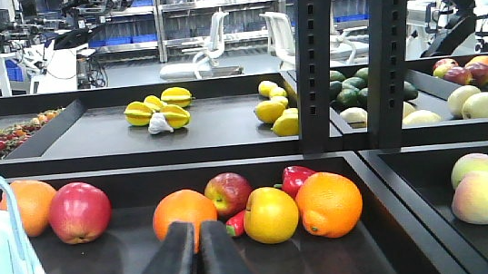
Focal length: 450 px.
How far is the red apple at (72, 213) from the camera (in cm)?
69.3
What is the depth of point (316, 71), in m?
0.78
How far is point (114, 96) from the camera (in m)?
1.61
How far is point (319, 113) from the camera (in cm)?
81.2
